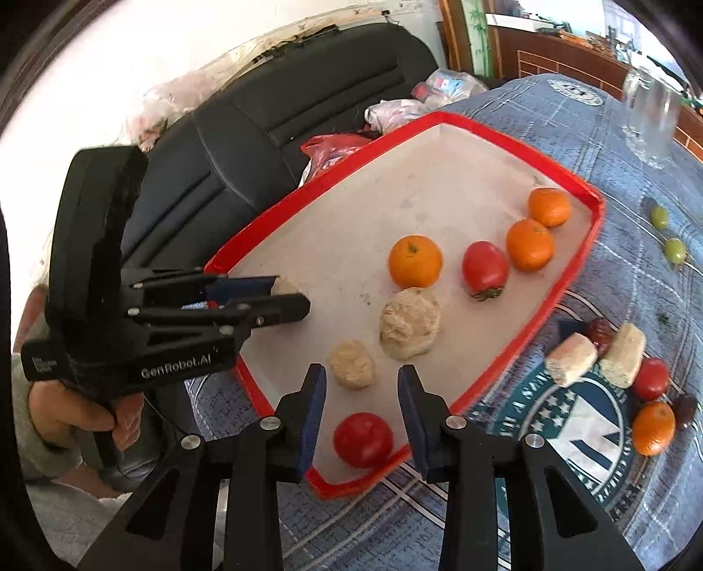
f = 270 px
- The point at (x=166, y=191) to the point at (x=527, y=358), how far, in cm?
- Approximately 95.2 cm.
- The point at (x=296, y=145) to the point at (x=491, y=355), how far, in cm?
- Approximately 87.1 cm.
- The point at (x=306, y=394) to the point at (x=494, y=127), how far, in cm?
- Approximately 33.1 cm.
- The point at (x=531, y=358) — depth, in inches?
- 5.5 in or so.
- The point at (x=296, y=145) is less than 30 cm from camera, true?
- No.
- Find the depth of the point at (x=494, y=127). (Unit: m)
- I'd say 0.237 m.
